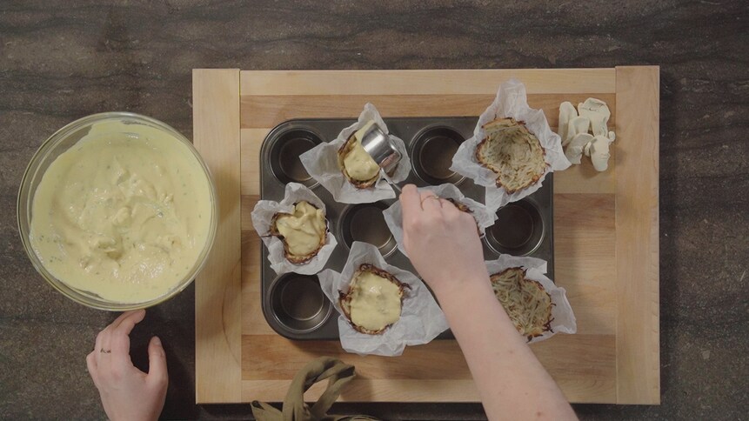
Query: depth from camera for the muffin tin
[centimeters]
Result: 90.9 centimetres.
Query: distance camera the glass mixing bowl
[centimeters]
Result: 84.9 centimetres.
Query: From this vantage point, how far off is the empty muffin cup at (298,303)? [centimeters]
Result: 91.3 centimetres.
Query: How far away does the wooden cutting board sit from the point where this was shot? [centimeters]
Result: 90.0 centimetres.
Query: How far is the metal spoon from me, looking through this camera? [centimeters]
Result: 83.9 centimetres.
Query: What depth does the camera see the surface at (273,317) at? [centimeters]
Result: 86.6 centimetres.
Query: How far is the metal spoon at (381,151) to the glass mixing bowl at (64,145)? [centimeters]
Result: 36.1 centimetres.
